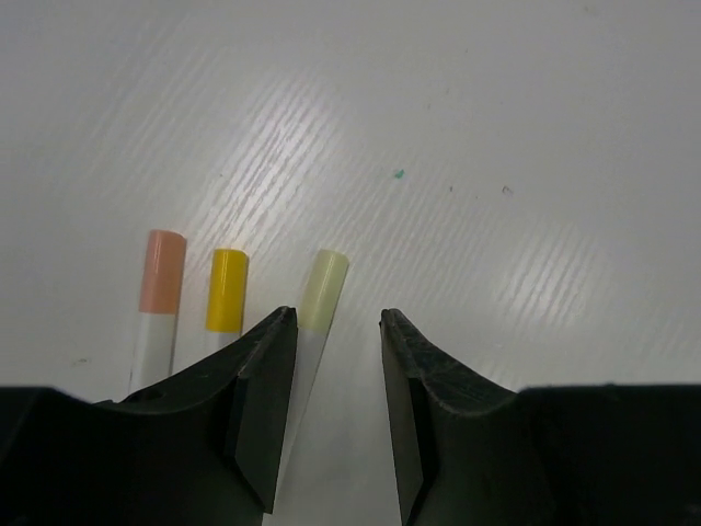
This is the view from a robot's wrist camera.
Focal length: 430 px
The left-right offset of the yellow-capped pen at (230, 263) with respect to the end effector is 0.04 m to the left.
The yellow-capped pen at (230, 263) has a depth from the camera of 0.15 m.
